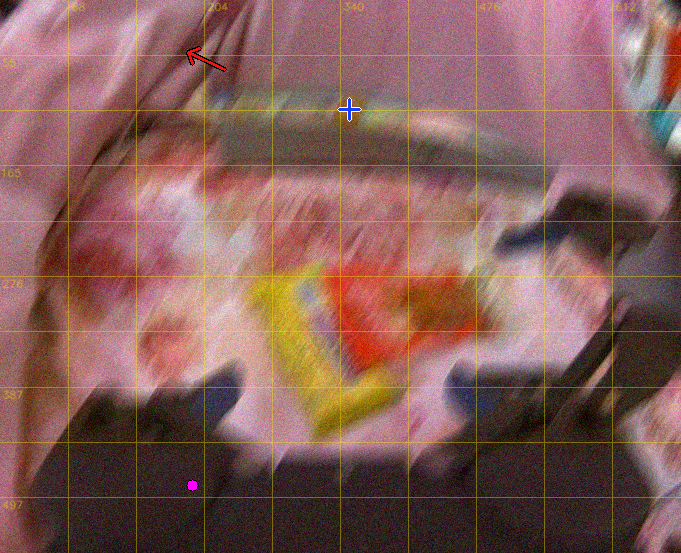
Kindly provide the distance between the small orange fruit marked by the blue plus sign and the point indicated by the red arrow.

~20.8 centimetres

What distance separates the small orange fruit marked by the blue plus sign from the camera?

~34.0 centimetres

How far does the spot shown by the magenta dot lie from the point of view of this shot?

~4.9 centimetres

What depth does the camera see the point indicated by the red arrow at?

~24.2 centimetres

